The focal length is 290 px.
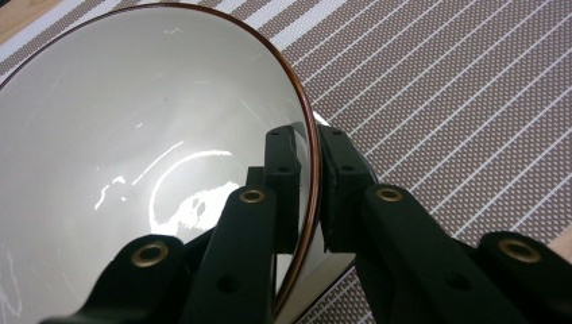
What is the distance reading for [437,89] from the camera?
0.149 meters

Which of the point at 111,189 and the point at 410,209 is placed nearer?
the point at 410,209

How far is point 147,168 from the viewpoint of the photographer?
0.168 m

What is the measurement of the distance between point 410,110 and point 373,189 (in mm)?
86

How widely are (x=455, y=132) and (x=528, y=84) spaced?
4.5cm

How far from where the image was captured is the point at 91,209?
162 millimetres

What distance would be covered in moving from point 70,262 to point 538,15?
0.273m

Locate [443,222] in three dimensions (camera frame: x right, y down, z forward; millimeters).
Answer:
(70, 26, 129)

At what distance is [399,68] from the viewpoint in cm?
15.6

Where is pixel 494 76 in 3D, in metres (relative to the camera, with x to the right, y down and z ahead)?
(0.105, -0.043, 0.147)

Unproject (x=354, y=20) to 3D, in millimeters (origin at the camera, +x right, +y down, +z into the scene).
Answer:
(40, -82, 170)

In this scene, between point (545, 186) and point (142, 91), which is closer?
point (545, 186)

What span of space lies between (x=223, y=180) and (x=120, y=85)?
7.2cm

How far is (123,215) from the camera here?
0.162 meters

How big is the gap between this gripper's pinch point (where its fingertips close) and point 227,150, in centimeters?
6.6

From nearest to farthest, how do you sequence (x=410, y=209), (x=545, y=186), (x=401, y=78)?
(x=410, y=209) < (x=545, y=186) < (x=401, y=78)

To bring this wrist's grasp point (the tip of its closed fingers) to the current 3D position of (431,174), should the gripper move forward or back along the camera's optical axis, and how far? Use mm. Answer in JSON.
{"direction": "forward", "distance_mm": 28}

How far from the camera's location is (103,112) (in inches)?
6.19

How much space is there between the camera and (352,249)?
0.086 m

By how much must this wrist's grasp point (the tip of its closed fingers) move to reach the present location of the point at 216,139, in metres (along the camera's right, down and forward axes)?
(-0.044, -0.008, 0.057)

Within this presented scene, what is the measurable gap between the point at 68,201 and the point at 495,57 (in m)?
0.237

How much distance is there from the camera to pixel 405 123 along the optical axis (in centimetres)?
14.6

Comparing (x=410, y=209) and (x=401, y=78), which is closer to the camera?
(x=410, y=209)

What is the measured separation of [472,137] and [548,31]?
0.238 ft

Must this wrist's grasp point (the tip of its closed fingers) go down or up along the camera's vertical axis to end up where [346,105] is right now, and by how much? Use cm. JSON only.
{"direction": "up", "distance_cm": 2.5}

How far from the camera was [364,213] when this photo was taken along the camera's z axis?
0.250 feet

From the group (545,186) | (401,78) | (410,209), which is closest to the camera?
(410,209)
